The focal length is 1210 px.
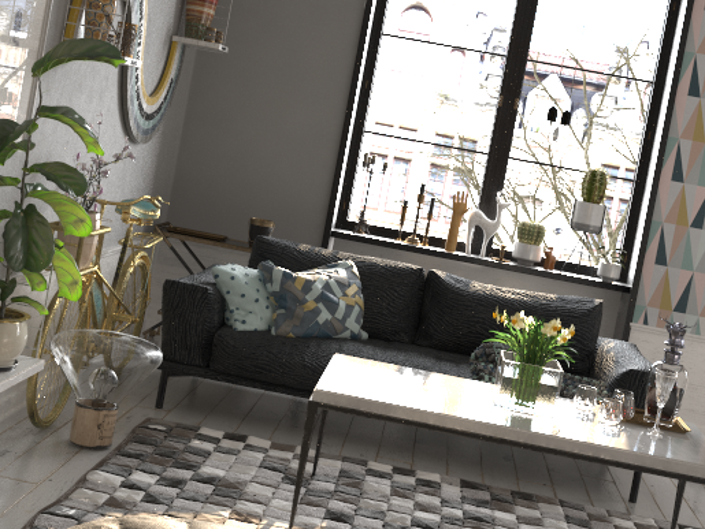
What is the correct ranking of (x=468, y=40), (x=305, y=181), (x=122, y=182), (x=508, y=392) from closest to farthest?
(x=508, y=392)
(x=122, y=182)
(x=305, y=181)
(x=468, y=40)

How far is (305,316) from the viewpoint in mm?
5604

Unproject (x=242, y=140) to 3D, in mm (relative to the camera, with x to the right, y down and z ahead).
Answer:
(-638, -727, 7039)

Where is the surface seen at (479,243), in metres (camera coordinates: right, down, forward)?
(0.76, -0.12, 7.19)

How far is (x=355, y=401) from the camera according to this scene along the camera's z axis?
4.13 meters

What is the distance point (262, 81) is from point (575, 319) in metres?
2.37

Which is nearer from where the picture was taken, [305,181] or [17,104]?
[17,104]

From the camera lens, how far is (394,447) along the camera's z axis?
560cm

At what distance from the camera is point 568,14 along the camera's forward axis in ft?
121

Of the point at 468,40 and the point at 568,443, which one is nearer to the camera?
the point at 568,443

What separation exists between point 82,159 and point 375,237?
226cm

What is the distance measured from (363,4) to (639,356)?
2615 millimetres

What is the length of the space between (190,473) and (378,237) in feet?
9.31

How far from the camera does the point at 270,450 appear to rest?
204 inches

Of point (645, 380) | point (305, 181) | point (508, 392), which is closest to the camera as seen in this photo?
point (508, 392)

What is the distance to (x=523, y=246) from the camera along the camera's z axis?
276 inches

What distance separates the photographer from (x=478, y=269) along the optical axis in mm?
7285

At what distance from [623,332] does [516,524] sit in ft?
8.05

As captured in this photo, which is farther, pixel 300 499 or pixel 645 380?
pixel 645 380

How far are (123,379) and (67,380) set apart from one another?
0.24m

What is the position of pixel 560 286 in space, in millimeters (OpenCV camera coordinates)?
(1245, 129, 7252)

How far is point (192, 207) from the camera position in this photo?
7102mm

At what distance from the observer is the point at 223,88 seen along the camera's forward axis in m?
7.02
